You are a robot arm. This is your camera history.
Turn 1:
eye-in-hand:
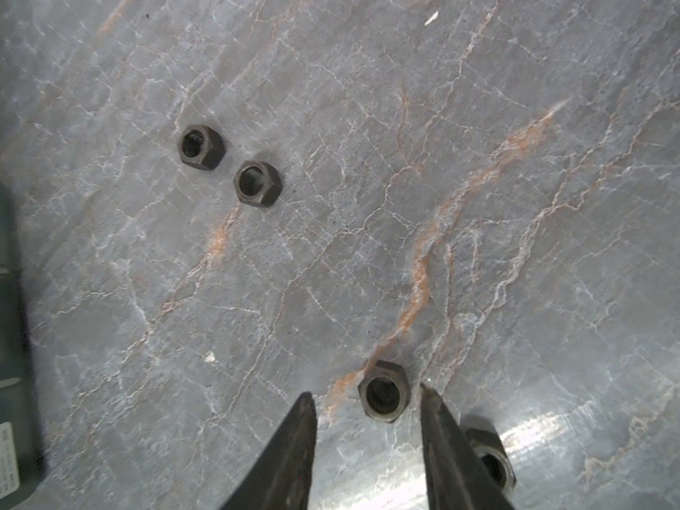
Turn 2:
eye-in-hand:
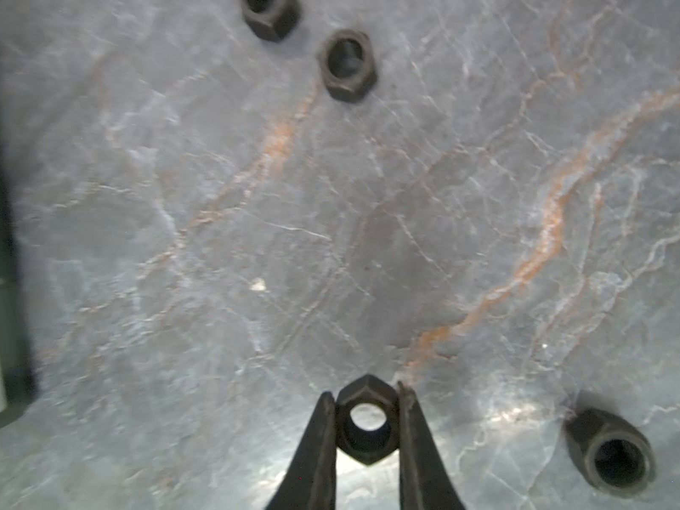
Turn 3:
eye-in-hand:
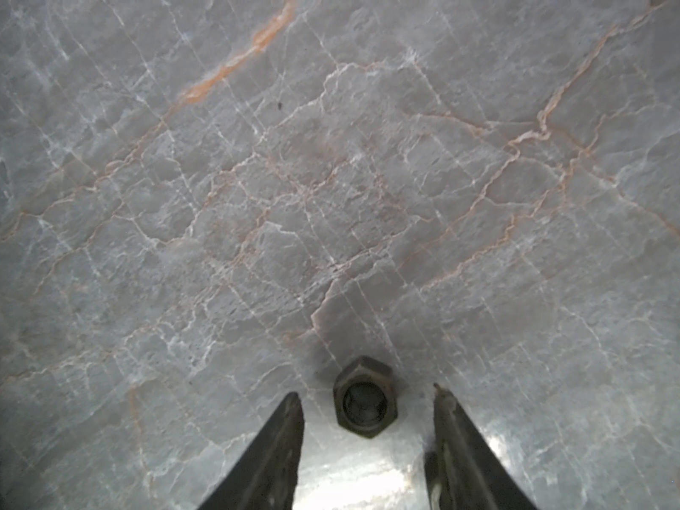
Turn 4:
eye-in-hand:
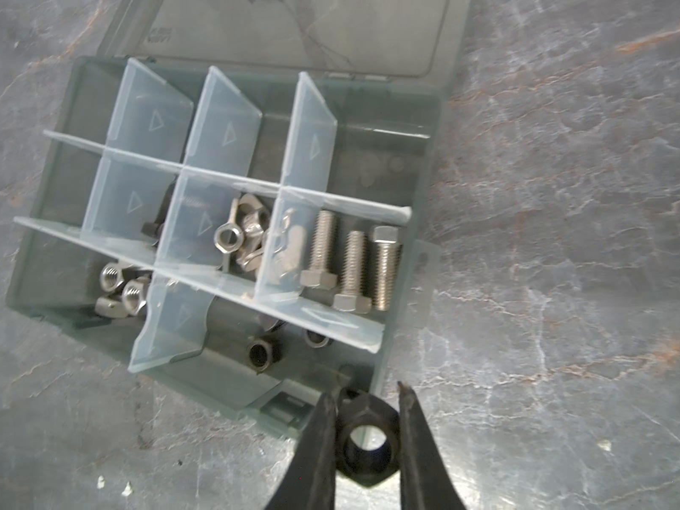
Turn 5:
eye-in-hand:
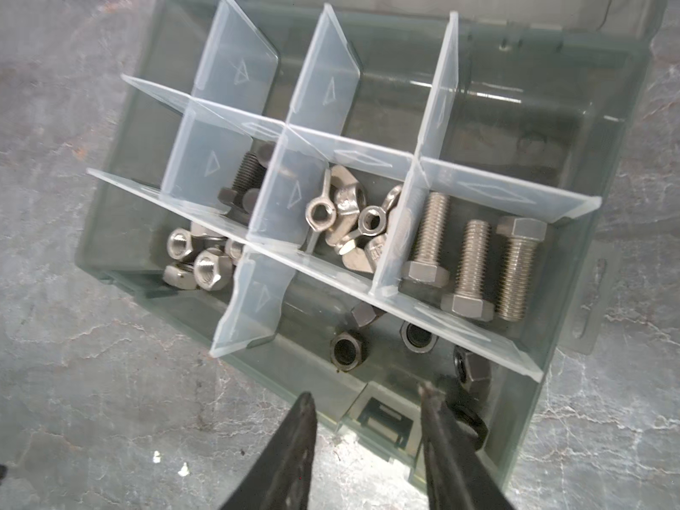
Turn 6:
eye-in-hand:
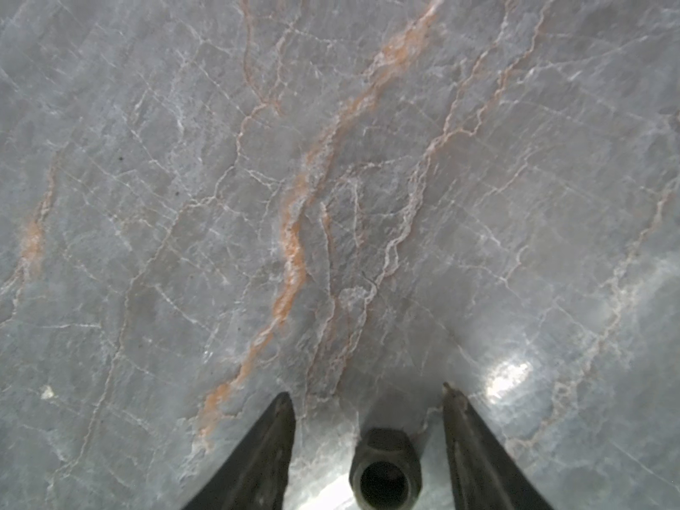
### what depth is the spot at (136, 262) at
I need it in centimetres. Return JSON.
{"answer_cm": 12.0}

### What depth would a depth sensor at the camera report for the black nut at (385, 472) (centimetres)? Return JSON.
{"answer_cm": 9.4}

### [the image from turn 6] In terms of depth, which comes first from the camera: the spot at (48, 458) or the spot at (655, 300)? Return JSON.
{"answer": "spot at (655, 300)"}

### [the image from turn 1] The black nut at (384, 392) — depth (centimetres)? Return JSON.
{"answer_cm": 12.9}

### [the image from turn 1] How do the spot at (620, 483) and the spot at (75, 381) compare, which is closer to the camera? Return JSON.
{"answer": "spot at (620, 483)"}

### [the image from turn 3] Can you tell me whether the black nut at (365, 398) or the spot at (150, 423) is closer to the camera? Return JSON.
{"answer": "black nut at (365, 398)"}

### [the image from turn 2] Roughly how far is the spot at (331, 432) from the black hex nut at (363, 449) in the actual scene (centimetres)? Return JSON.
{"answer_cm": 2.1}

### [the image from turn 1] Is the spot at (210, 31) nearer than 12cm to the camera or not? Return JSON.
{"answer": false}

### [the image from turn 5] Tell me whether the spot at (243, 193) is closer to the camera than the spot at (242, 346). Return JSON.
{"answer": false}

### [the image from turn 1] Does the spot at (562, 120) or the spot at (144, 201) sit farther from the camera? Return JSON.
{"answer": "spot at (144, 201)"}

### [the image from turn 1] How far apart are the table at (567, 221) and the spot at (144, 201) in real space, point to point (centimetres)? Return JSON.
{"answer_cm": 22.7}

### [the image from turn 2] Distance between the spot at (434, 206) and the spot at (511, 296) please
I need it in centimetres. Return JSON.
{"answer_cm": 4.3}

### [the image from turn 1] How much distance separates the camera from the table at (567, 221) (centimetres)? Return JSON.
{"answer_cm": 11.5}

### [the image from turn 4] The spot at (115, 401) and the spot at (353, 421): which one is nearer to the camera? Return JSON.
{"answer": "spot at (353, 421)"}

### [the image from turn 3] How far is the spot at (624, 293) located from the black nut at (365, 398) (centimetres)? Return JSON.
{"answer_cm": 9.5}

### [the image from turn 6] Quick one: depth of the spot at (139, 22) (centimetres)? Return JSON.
{"answer_cm": 11.6}

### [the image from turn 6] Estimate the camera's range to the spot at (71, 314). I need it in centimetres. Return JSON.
{"answer_cm": 12.8}

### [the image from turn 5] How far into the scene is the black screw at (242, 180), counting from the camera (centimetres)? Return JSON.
{"answer_cm": 21.4}

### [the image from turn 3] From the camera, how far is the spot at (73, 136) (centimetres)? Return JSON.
{"answer_cm": 12.5}

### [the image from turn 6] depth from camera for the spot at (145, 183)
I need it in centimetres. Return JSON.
{"answer_cm": 11.8}

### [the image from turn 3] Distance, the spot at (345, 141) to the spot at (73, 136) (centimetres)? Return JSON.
{"answer_cm": 11.0}

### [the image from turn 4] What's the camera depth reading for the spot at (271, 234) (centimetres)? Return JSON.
{"answer_cm": 16.2}

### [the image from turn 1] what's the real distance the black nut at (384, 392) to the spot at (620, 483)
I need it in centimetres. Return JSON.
{"answer_cm": 9.6}

